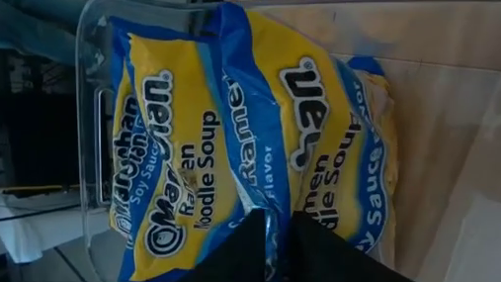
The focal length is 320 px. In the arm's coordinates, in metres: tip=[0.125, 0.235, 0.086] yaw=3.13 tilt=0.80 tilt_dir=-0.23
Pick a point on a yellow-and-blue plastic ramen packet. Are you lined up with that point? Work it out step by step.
Yellow-and-blue plastic ramen packet: at (192, 210)
Going straight down, the gripper lands at: (393, 181)
Error right in the image ≈ -0.054 m
Error up in the image ≈ -0.007 m
Image right, in the arm's axes = (cos(yaw), sin(yaw)) = (cos(3.13), sin(3.13)) = (-1.000, 0.012)
Image up, in the arm's axes = (-sin(yaw), cos(yaw)) = (-0.012, -1.000)
Move = error right × image right + error up × image up = -0.054 × (-1.000, 0.012) + (-0.007) × (-0.012, -1.000) = (0.054, 0.006) m
New position = tip + move = (0.125, 0.235) + (0.054, 0.006) = (0.179, 0.241) m
Distance to move = √(0.054² + 0.006²) = 0.054 m
Lined up (within 0.02 m)? 0.054 ≥ 0.02, so no
